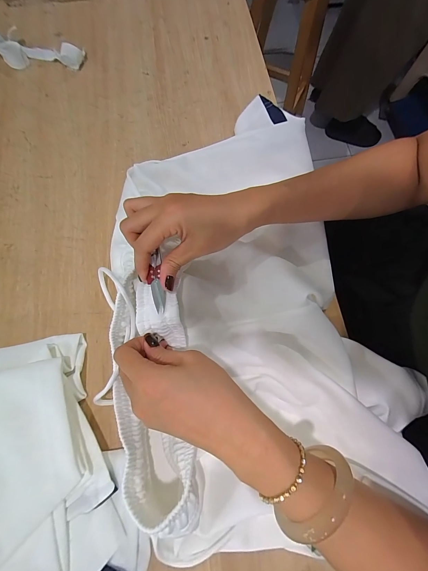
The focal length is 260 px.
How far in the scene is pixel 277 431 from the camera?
20.3 cm

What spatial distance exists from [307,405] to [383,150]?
0.989 ft

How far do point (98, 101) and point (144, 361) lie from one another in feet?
1.377

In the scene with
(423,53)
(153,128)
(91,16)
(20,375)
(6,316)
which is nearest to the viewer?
(20,375)

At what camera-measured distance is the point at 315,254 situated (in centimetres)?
34.1

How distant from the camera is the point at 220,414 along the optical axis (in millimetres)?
198

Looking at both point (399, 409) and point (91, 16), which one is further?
point (91, 16)

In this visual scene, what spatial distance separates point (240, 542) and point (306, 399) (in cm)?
14.9

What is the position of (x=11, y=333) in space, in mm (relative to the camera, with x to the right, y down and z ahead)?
(-248, 58, 320)

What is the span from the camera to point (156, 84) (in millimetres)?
416

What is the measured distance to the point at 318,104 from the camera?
3.983 feet

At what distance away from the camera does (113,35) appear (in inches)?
16.82

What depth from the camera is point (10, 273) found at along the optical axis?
13.22 inches

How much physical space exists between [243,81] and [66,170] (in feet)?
1.075

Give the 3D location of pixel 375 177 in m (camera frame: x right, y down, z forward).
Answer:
(0.175, -0.117, 0.283)

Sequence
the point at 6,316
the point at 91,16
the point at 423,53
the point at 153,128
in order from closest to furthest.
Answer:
1. the point at 6,316
2. the point at 153,128
3. the point at 91,16
4. the point at 423,53

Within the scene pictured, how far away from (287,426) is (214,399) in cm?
15.2

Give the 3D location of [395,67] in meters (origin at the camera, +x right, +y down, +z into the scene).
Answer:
(0.716, -0.863, 1.013)

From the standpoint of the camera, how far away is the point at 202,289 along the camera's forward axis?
32.3 cm

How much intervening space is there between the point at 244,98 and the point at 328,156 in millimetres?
1076

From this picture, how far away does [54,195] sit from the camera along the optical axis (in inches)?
14.38

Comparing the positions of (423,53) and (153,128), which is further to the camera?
(423,53)

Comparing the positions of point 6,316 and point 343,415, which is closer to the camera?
point 343,415
